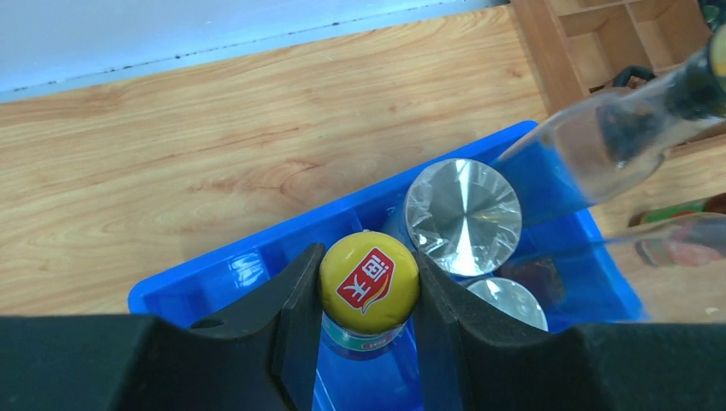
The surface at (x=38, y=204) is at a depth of 34 cm.
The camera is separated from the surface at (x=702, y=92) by 13 cm.
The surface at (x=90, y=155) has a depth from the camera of 35 cm.
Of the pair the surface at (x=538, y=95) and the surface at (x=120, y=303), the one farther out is the surface at (x=538, y=95).
